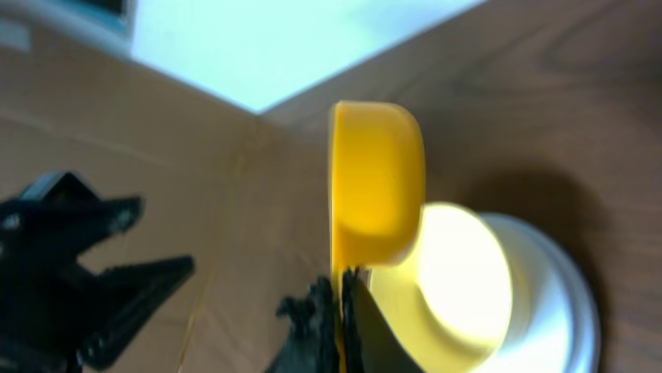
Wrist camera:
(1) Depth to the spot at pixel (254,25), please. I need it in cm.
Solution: ~57.9 cm
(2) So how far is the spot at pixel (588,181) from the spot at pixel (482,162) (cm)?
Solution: ~9.0 cm
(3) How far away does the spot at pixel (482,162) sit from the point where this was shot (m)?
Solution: ~0.323 m
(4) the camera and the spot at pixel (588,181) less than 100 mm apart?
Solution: No
